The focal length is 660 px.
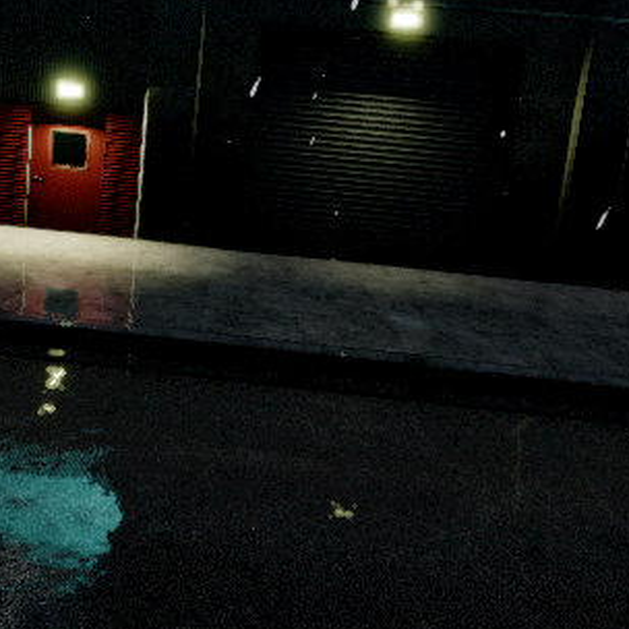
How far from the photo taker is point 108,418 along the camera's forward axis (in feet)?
20.2

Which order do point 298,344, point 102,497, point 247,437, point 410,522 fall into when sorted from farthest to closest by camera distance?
1. point 298,344
2. point 247,437
3. point 410,522
4. point 102,497

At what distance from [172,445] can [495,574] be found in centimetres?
262

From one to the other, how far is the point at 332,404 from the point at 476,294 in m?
5.28

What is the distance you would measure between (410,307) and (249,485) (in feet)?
17.8

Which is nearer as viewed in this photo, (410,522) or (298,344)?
(410,522)

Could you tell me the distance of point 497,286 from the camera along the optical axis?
12.6m

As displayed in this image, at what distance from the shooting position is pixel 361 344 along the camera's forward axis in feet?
27.6

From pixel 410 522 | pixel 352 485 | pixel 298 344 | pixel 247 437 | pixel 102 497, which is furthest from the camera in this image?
pixel 298 344

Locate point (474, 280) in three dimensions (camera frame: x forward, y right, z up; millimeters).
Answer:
(12838, 2830, 743)

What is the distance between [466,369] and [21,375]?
4898mm

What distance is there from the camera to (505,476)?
643cm

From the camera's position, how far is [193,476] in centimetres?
553

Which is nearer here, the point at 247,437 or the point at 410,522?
the point at 410,522

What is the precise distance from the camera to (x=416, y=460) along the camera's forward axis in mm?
6440

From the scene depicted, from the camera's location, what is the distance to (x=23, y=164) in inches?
472

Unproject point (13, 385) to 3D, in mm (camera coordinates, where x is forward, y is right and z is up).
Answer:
(6467, -3033, -701)

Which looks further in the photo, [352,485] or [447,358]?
[447,358]

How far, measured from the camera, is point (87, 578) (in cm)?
426

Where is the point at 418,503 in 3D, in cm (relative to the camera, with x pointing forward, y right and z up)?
(576, 76, -142)

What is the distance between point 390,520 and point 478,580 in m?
0.73

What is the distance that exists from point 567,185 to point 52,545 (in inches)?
449

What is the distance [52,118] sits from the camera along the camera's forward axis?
1190 cm
